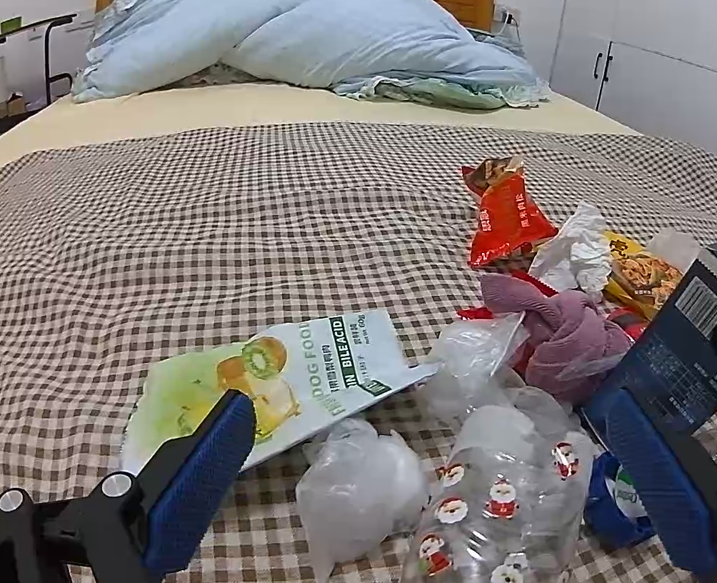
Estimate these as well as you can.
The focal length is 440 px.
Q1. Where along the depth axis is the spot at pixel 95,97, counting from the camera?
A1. Roughly 107.4 cm.

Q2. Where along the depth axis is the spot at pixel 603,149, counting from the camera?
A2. Roughly 74.4 cm.

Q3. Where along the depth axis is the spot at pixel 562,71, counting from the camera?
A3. Roughly 184.9 cm.

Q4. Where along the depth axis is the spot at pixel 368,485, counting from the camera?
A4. Roughly 16.9 cm.

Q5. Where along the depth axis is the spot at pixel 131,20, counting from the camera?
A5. Roughly 117.1 cm.

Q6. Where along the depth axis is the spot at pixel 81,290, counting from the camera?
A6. Roughly 33.2 cm.

